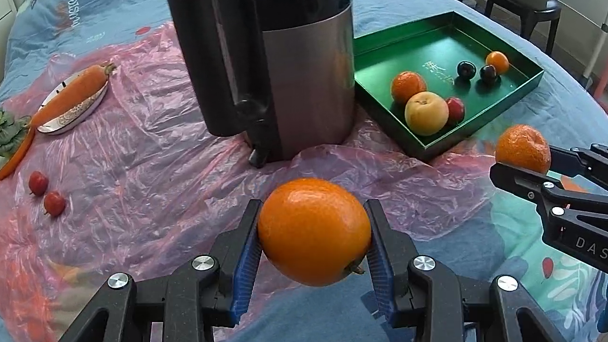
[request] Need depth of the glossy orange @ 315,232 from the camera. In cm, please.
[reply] Around 8.9cm.
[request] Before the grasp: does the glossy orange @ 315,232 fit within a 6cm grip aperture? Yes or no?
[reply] Yes.
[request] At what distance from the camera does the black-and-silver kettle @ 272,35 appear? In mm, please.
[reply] Around 220mm.
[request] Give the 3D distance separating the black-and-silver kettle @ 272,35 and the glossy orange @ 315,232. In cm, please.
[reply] Around 17.3cm.
